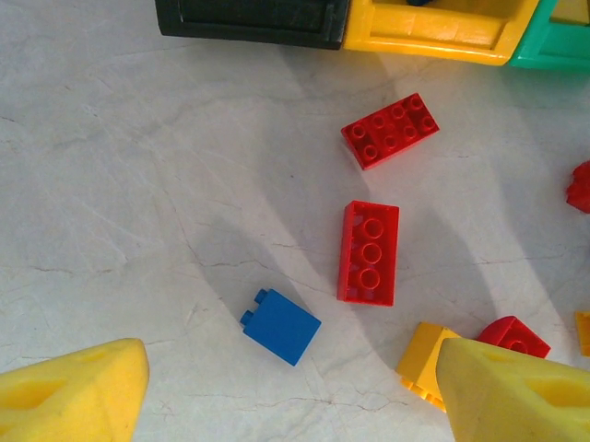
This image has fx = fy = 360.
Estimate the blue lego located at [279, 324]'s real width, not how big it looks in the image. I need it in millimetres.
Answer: approx. 38 millimetres
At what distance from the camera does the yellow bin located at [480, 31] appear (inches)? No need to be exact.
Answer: approx. 10 inches
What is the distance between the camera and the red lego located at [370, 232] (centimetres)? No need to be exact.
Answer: approx. 23 centimetres
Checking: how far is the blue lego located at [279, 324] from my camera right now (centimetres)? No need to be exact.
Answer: approx. 22 centimetres
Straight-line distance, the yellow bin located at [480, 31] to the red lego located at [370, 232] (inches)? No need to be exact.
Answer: approx. 6 inches
